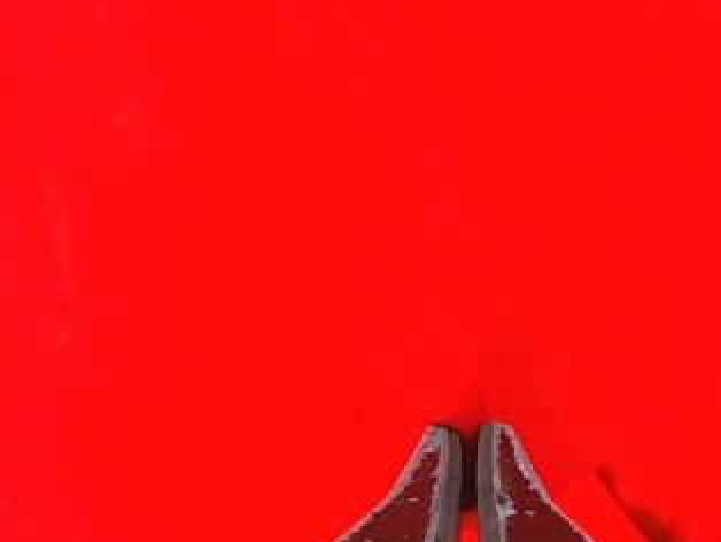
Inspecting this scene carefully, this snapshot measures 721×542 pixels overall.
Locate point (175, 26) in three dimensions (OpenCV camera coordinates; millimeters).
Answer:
(-54, -72, 283)

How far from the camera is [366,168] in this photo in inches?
10.97

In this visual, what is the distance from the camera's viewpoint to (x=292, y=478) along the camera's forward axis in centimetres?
28.1

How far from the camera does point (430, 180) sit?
277mm

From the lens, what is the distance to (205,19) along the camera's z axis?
282 mm

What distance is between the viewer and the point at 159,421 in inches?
11.11

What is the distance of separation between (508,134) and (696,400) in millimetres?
101

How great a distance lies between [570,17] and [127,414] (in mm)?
180

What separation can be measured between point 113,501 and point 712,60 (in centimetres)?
22.5

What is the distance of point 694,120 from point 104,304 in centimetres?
18.7

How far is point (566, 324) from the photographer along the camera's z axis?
273 mm

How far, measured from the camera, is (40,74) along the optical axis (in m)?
0.287

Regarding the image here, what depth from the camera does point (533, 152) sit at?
0.274 meters

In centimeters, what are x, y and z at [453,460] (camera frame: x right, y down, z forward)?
(1.3, 2.6, 12.2)

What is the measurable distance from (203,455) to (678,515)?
0.148 m

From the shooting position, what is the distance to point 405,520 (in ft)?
0.325

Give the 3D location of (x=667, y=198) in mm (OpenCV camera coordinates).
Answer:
(95, -23, 270)

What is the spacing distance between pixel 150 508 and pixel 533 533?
0.689 ft
